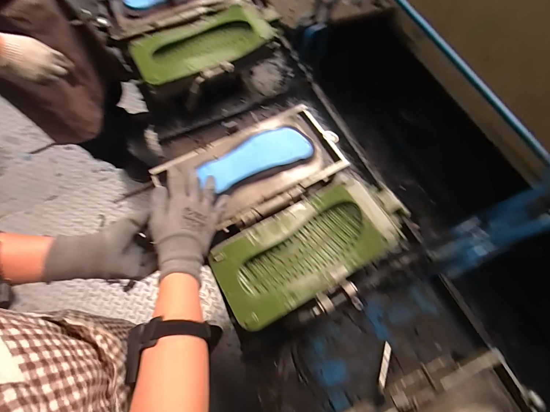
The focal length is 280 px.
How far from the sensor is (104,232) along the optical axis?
42.4 cm

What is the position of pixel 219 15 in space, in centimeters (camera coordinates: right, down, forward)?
(-15.6, -53.9, 79.3)

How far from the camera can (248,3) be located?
0.819 metres

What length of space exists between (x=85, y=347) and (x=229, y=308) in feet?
0.743

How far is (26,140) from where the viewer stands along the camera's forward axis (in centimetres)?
153.6

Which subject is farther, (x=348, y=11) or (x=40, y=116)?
(x=348, y=11)

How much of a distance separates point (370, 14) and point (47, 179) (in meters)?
1.715

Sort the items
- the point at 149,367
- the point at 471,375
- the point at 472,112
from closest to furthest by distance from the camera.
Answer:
the point at 149,367 → the point at 471,375 → the point at 472,112

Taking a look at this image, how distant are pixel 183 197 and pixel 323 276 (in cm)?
30.0

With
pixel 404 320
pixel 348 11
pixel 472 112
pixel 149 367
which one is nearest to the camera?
pixel 149 367

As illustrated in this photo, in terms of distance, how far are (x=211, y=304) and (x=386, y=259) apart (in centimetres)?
87.0

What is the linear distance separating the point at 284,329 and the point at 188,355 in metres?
0.359

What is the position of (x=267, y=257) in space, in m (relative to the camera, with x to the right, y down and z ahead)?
(-0.015, 0.105, 0.572)

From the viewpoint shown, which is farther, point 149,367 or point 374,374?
point 374,374

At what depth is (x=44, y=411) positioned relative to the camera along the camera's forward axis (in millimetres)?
222

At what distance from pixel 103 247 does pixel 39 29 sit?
721mm

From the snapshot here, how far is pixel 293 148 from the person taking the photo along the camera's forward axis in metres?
0.608

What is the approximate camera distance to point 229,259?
53.9 centimetres

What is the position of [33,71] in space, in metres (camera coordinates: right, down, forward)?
(-0.553, -0.308, 0.644)

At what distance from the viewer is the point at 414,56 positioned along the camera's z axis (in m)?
1.292

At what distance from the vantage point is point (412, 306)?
0.686 meters

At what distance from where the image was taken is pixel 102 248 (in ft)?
1.318

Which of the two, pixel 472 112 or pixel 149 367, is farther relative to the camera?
pixel 472 112
